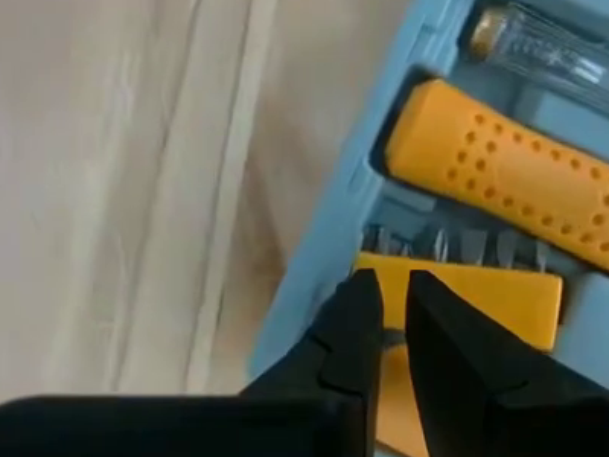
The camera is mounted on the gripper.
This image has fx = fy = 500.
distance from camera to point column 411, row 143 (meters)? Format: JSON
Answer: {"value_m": 0.107}
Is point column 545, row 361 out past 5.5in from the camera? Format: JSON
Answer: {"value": false}
